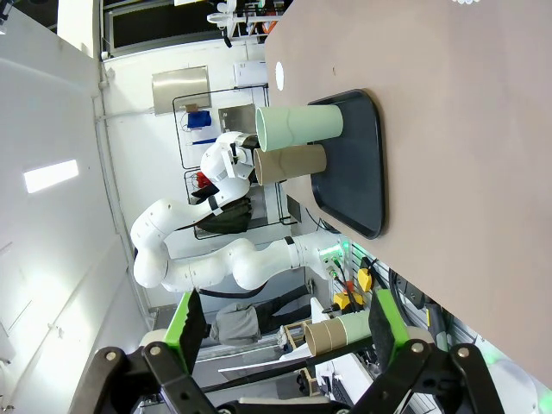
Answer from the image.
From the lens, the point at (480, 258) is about 12 inches away.
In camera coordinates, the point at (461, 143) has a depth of 12 inches.
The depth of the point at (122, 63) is 140 inches.
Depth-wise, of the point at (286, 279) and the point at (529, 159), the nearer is the point at (529, 159).
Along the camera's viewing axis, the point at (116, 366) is 3 inches out.
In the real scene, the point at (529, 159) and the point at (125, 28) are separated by 187 inches, point to point.
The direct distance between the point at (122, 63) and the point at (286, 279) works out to 153 inches.
